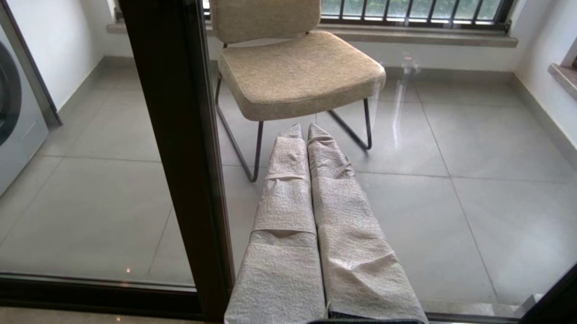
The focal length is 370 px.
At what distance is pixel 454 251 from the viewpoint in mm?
1327

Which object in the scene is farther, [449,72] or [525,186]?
[449,72]

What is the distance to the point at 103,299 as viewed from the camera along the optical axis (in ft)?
3.58

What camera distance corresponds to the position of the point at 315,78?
4.587 ft

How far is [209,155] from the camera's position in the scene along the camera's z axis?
624 mm

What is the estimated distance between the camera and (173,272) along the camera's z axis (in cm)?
122.8

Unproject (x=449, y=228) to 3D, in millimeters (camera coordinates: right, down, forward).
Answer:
(591, 247, 1399)

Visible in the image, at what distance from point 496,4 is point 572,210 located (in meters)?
1.18

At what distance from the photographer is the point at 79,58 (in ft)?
6.04

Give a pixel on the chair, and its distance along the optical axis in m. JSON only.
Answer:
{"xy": [295, 63], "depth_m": 1.482}

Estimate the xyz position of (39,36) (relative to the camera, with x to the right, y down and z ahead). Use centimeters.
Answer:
(-105.9, -53.4, 155.8)

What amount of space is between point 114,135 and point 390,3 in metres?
1.63

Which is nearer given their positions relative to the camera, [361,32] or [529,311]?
[529,311]

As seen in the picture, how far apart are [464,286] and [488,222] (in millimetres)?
311

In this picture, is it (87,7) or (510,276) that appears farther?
(87,7)

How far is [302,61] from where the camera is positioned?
149.7 centimetres

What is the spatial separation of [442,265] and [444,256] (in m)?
0.04

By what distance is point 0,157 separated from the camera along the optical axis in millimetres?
1367
